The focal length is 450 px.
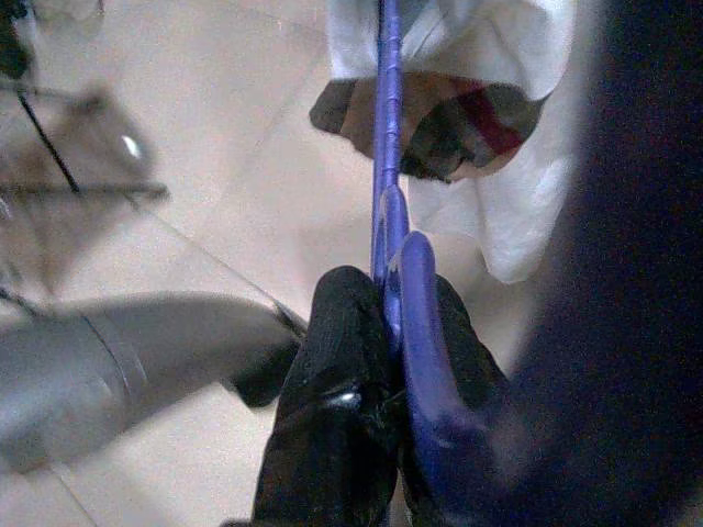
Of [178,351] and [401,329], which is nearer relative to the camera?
[401,329]

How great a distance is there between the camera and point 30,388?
0.253 m

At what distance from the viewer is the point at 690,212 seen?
11.9 cm

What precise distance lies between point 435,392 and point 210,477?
32.34 inches

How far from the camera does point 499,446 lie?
6.2cm

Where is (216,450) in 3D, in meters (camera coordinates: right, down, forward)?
(-0.227, 0.329, 0.766)

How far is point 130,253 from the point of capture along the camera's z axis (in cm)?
97.1

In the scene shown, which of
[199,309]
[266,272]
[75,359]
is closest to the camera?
[75,359]

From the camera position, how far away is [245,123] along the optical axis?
94.7 cm

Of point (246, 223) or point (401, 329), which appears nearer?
point (401, 329)

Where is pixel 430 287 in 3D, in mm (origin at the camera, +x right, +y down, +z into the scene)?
(13, 4, 71)

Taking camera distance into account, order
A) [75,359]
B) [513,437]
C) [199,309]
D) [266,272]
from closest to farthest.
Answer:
[513,437] → [75,359] → [199,309] → [266,272]

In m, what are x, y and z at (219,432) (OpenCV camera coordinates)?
(-0.225, 0.300, 0.772)

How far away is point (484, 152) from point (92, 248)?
1.023 m

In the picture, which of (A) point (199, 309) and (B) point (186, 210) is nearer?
(A) point (199, 309)

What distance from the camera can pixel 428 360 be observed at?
2.49 inches

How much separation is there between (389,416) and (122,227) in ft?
3.529

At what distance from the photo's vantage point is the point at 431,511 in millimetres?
61

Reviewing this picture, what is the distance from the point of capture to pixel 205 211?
3.019ft

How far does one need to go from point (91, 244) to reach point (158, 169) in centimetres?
23.7

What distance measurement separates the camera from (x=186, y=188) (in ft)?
3.142

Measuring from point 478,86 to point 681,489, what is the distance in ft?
0.597
